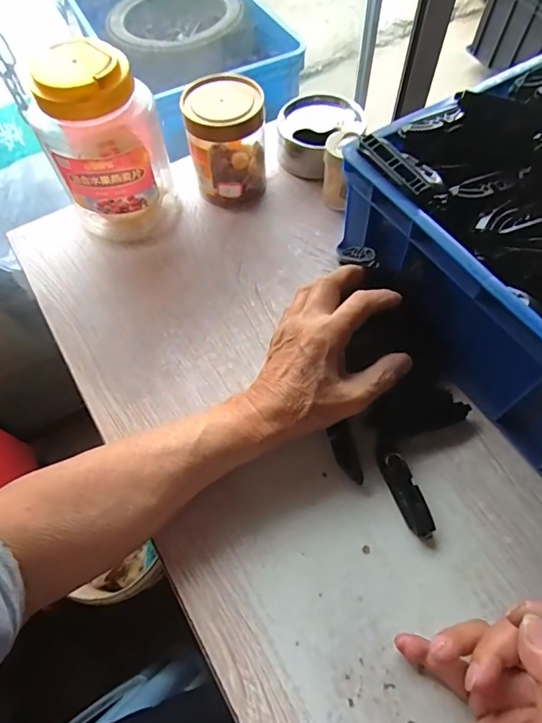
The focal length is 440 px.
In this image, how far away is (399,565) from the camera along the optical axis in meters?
0.339

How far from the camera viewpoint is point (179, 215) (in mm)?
516

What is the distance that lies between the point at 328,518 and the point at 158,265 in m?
0.318

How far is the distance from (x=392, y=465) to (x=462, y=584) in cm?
9.8

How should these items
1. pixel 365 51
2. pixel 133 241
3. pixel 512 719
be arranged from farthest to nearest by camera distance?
1. pixel 365 51
2. pixel 133 241
3. pixel 512 719

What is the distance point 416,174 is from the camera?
1.127 ft

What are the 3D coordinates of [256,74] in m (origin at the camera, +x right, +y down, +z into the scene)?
(-0.032, -0.630, 0.965)

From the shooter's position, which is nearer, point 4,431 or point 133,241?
point 133,241

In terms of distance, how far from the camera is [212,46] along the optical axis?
1001mm

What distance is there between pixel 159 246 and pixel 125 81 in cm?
16.2

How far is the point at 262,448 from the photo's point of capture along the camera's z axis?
33.6 centimetres

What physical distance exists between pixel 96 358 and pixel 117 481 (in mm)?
163

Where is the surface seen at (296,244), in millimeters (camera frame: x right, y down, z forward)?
(29, -133, 498)

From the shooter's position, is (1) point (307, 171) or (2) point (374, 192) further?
(1) point (307, 171)

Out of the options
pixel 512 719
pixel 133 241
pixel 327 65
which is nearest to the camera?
pixel 512 719

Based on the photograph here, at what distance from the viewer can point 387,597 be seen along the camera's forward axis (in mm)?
329

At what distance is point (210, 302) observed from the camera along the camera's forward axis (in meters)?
0.457

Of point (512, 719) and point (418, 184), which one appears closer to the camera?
point (512, 719)

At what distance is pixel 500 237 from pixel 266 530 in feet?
0.953

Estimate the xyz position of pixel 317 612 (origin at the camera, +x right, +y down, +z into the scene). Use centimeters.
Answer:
(3.4, 18.6, 32.5)

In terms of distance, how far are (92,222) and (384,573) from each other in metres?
0.465

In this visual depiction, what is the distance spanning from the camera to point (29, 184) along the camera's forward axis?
94.6cm

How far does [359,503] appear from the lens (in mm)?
358
